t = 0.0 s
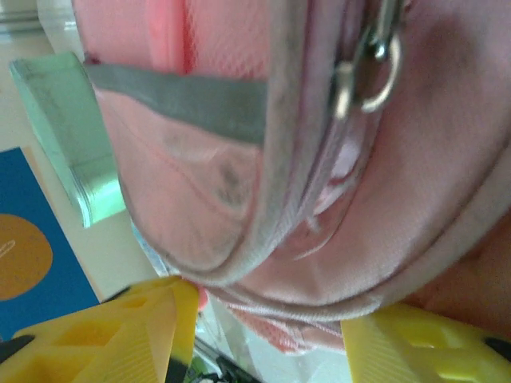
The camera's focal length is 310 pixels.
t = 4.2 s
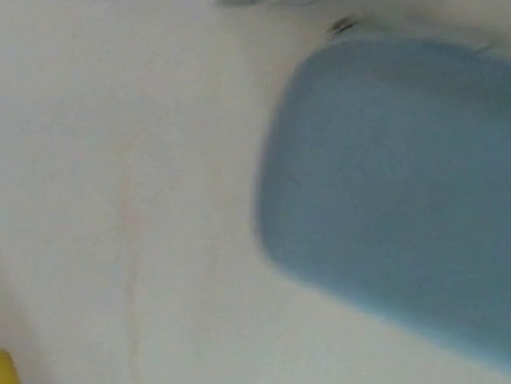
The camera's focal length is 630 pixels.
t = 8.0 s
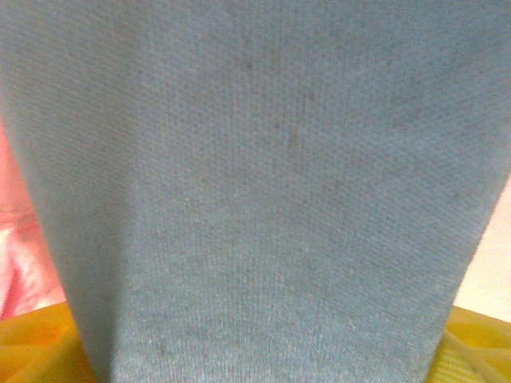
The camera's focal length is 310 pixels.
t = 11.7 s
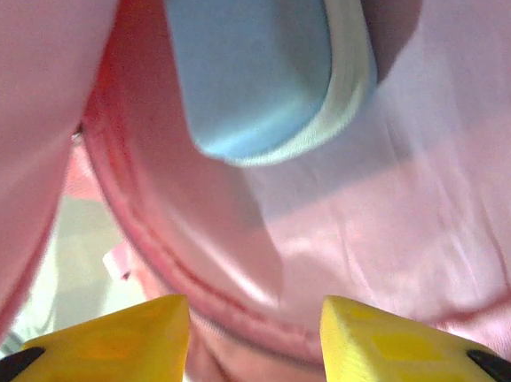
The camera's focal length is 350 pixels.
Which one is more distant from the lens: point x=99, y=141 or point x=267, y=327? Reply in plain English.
The more distant is point x=99, y=141.
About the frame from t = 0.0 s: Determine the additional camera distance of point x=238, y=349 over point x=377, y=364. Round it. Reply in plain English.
About 0.39 m.
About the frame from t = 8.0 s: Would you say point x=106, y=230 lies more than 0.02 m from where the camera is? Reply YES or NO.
YES.
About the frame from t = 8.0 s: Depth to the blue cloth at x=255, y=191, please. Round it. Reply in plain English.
About 0.05 m.
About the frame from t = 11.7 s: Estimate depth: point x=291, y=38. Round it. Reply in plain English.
0.10 m.
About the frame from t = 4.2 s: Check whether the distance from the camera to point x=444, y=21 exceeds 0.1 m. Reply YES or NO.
YES.
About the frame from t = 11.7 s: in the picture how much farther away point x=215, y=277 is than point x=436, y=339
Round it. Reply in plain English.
The gap is 0.12 m.
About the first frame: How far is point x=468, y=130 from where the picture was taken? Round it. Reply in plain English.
It's about 0.05 m away.
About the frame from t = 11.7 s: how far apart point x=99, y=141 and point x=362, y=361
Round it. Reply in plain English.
Somewhere around 0.20 m.
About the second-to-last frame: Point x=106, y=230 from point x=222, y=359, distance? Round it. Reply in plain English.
My estimate is 0.03 m.
